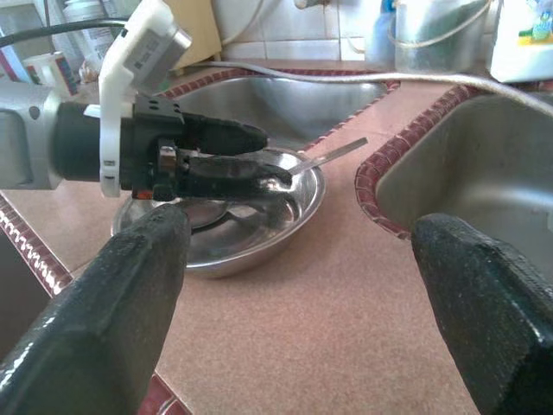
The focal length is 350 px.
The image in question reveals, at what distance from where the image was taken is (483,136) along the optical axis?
1.405 feet

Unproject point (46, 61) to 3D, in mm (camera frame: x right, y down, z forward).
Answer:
(-450, -277, 683)

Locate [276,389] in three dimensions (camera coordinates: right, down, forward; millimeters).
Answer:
(0, 80, 149)

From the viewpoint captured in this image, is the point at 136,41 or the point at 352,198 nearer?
the point at 136,41

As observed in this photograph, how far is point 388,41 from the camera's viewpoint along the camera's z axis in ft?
1.644

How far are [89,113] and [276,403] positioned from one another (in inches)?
6.94

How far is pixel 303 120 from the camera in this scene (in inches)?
25.39

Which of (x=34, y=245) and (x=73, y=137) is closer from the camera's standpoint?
(x=73, y=137)

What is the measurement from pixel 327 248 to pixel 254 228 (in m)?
0.057

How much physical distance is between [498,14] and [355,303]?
39.0 centimetres

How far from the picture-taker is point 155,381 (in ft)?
0.532

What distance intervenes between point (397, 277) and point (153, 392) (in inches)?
5.22

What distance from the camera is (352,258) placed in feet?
0.674

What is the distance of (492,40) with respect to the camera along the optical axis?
0.399 meters

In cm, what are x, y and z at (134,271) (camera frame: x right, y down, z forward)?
(-2.7, 1.3, 6.6)

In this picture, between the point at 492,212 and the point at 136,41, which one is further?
the point at 492,212

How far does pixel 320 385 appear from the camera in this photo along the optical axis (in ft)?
0.483

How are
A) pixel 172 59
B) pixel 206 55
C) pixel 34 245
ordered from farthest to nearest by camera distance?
1. pixel 206 55
2. pixel 34 245
3. pixel 172 59

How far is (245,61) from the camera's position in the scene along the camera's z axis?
29.98 inches

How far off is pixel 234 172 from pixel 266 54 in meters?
0.601

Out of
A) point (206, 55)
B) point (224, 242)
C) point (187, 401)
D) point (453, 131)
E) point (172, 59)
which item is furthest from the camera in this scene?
point (206, 55)

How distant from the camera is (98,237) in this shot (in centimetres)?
27.7

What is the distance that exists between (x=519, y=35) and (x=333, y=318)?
0.379 m
